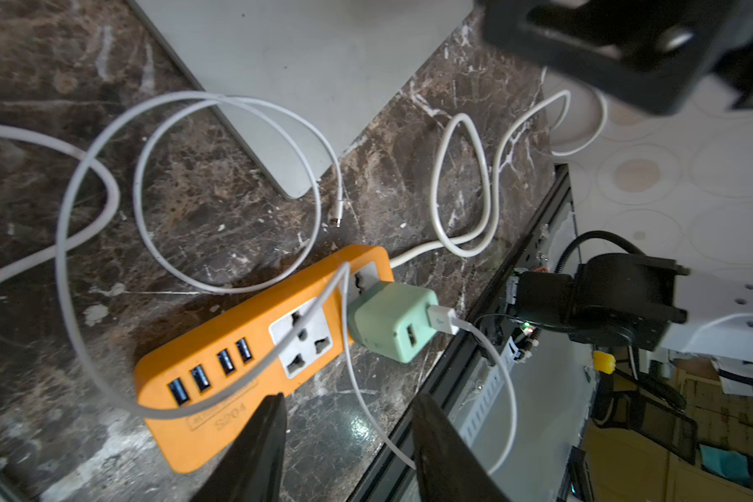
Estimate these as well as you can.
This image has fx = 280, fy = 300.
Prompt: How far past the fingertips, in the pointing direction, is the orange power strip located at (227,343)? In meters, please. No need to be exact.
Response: 0.04

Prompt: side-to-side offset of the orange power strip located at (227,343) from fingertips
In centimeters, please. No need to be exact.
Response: left by 6

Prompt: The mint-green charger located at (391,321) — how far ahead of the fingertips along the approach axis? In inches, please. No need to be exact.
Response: 2

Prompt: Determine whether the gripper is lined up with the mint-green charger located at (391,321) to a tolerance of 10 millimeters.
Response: No

